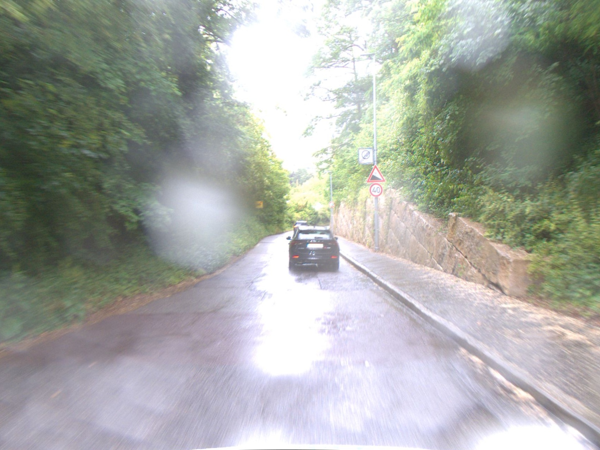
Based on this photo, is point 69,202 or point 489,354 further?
point 69,202

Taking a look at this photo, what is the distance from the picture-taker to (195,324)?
30.8ft

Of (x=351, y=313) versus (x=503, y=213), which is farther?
(x=503, y=213)

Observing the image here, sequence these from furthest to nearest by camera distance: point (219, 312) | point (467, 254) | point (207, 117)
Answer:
1. point (207, 117)
2. point (467, 254)
3. point (219, 312)

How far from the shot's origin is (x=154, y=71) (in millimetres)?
11959

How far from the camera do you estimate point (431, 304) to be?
1051 centimetres

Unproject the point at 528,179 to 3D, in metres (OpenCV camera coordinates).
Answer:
(5.16, -0.99, 13.79)

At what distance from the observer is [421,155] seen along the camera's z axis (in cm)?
2042

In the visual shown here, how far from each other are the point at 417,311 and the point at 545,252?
7.63 feet

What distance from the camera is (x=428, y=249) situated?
17754mm

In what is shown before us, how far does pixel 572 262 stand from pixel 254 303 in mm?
5579

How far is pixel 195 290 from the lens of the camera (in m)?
14.6

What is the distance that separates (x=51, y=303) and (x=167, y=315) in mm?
2273

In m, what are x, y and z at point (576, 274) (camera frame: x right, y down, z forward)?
(4.46, 0.76, 9.86)

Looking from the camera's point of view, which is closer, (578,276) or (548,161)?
(578,276)

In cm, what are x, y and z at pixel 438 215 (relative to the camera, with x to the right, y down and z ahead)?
(442, -28, 1947)

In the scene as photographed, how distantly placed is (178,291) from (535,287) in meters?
7.84

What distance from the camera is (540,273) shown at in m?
10.4

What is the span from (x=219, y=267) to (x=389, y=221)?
27.0ft

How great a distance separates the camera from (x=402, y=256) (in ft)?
70.5

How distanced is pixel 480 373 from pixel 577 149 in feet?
32.6

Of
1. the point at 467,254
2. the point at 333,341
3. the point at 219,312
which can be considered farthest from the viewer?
the point at 467,254

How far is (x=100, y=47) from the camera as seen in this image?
22.2 feet
